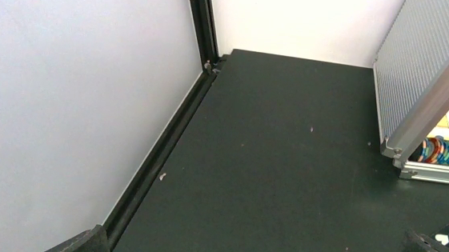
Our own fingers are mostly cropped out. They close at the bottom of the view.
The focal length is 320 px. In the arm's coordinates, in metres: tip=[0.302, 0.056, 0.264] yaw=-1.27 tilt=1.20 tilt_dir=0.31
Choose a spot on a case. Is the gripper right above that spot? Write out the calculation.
Case: pixel (447, 34)
Where the gripper would land: below the image
Error right in the image ≈ 0.182 m
Error up in the image ≈ 0.241 m
Image right, in the arm's axes = (cos(yaw), sin(yaw)) = (cos(-1.27), sin(-1.27)) = (0.296, -0.955)
Image up, in the arm's axes = (-sin(yaw), cos(yaw)) = (0.955, 0.296)
Move = error right × image right + error up × image up = 0.182 × (0.296, -0.955) + 0.241 × (0.955, 0.296) = (0.284, -0.102) m
Goal = tip + move = (0.302, 0.056) + (0.284, -0.102) = (0.586, -0.046) m
Length of the move = √(0.284² + (-0.102)²) = 0.302 m
Lined up (within 0.02 m)? 0.302 ≥ 0.02, so no
